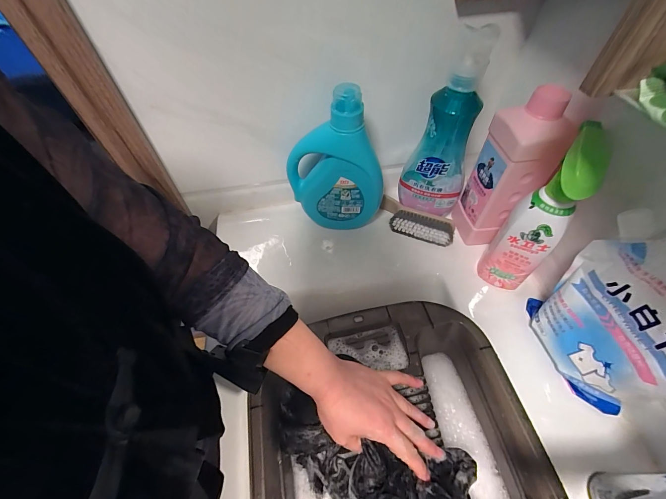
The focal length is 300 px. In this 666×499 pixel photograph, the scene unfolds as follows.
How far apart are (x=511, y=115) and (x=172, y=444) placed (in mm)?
474

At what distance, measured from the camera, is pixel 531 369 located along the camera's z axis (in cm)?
40.9

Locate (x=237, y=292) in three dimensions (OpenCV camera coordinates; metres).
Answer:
(-0.095, 0.043, 0.299)

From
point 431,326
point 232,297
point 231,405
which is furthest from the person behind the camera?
point 431,326

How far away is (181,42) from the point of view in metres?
0.369

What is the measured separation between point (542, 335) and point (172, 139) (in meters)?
0.602

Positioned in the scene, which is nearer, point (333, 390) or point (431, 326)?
point (333, 390)

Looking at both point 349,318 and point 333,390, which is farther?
point 349,318

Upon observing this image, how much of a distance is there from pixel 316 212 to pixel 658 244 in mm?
411

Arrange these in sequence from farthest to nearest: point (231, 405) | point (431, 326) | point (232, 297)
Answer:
point (431, 326) > point (231, 405) > point (232, 297)

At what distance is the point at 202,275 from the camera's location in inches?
11.18

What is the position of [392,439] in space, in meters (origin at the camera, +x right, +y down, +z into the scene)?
(0.064, 0.208, 0.329)

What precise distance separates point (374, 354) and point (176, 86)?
0.456 meters

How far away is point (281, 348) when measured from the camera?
1.037 ft

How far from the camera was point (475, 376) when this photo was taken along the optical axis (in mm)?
417

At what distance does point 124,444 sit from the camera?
0.528 ft

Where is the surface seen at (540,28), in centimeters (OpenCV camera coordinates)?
(28.4, -30.5, 41.4)

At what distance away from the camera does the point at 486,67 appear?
0.370 metres

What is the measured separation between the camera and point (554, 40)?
41.8 cm

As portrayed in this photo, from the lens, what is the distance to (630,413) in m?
0.358

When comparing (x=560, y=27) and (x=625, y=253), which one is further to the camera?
(x=560, y=27)

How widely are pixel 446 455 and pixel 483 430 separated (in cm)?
7.6

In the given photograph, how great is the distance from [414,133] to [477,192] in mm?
373
